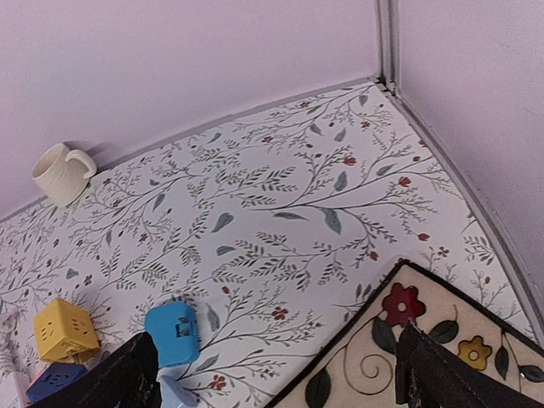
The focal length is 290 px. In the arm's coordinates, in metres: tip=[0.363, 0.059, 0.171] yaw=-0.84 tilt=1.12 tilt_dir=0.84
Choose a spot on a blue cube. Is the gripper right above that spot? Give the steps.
Blue cube: at (171, 323)
Spot straight below the gripper: (319, 374)
Gap right in the image ≈ -0.143 m
Gap up in the image ≈ 0.052 m
Image right, in the arm's axes = (cos(yaw), sin(yaw)) = (cos(-0.84), sin(-0.84)) = (0.667, -0.745)
Image up, in the arm's axes = (-sin(yaw), cos(yaw)) = (0.745, 0.667)
Move = gap right * image right + gap up * image up = -0.143 * (0.667, -0.745) + 0.052 * (0.745, 0.667) = (-0.057, 0.141) m
New position = tip + move = (0.363, 0.059) + (-0.057, 0.141) = (0.306, 0.200) m
Length of the move = sqrt((-0.057)^2 + 0.141^2) = 0.152 m
Lined up (within 0.02 m)? 0.152 >= 0.02, so no
